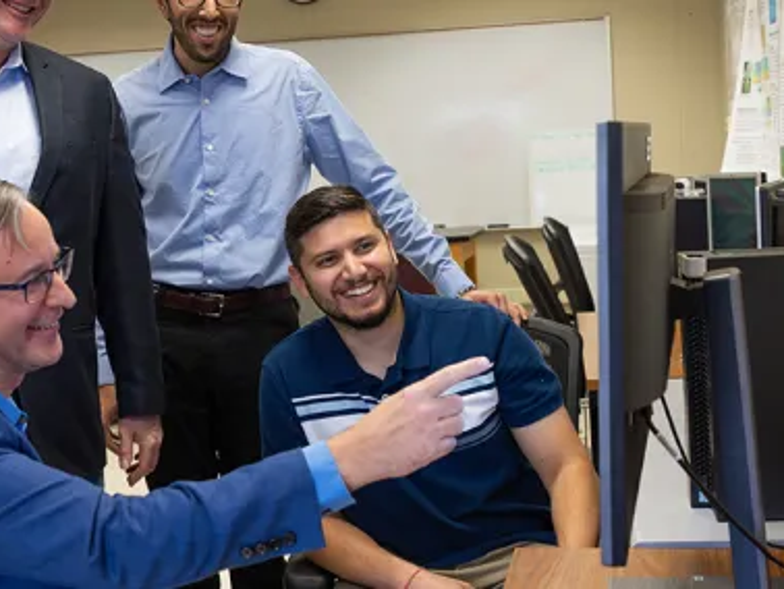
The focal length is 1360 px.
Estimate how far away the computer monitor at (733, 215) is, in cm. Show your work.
Edge pixels: (733, 173), (733, 249)
Physical span: about 26.0 cm
Span in the image = 249 - 173 = 76 px
Distance = focal length * physical span / span in the image = 1360 * 26.0 / 76 = 465.3 cm
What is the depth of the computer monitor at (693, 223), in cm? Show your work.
Edge pixels: (690, 197), (692, 250)
Physical span: about 18.8 cm
Span in the image = sqrt((692 - 690)^2 + (250 - 197)^2) = 53 px
Distance = focal length * physical span / span in the image = 1360 * 18.8 / 53 = 482.4 cm
